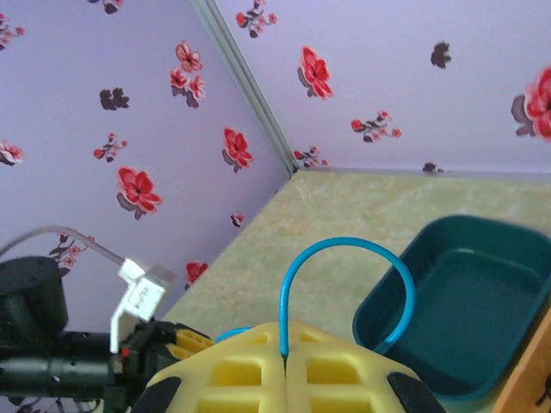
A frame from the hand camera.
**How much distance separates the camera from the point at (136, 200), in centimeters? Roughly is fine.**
About 73 cm.

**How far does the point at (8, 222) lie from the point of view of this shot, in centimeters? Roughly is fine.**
About 58 cm.

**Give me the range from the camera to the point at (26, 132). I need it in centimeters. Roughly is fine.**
About 59 cm.

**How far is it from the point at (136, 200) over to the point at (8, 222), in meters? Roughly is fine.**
About 0.22 m.

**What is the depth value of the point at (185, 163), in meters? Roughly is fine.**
About 0.79 m.

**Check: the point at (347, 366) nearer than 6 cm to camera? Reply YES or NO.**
NO.

